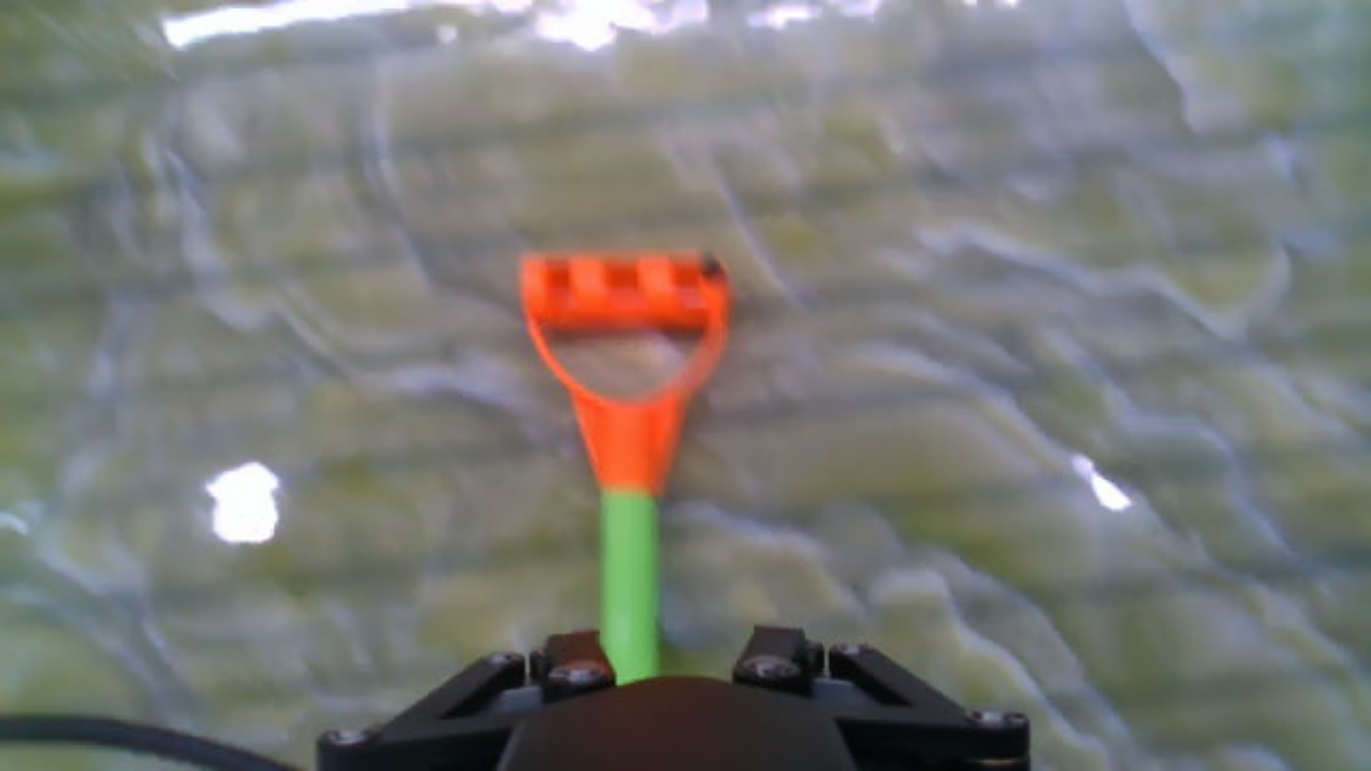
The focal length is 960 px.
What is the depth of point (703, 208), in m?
0.381
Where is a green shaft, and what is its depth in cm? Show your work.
Position in the image: (630, 506)
Endpoints: (603, 586), (656, 586)
Size in pixels = 656 - 603 = 53 px
Actual size ≈ 2.0 cm
Depth = focal length * actual size / size in pixels = 960 * 2.0 / 53 = 36.2 cm
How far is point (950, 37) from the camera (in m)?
0.381
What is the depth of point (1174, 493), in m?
0.369
